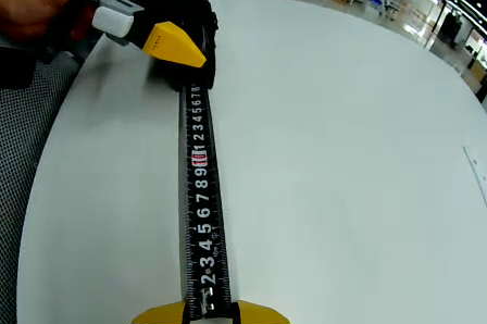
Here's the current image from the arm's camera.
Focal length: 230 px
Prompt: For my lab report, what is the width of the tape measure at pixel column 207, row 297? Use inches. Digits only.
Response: 0.8

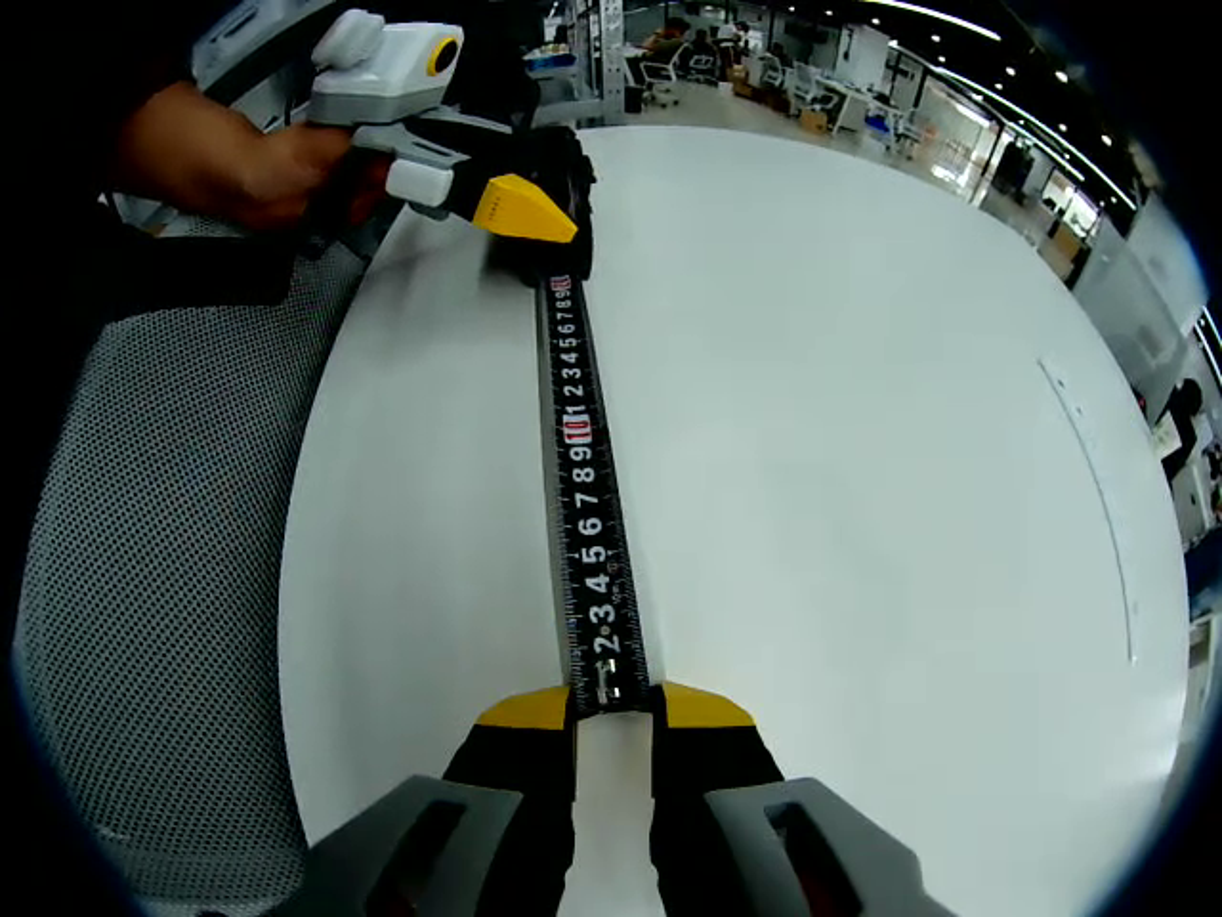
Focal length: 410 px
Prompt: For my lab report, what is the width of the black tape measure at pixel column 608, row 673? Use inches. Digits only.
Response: 0.9

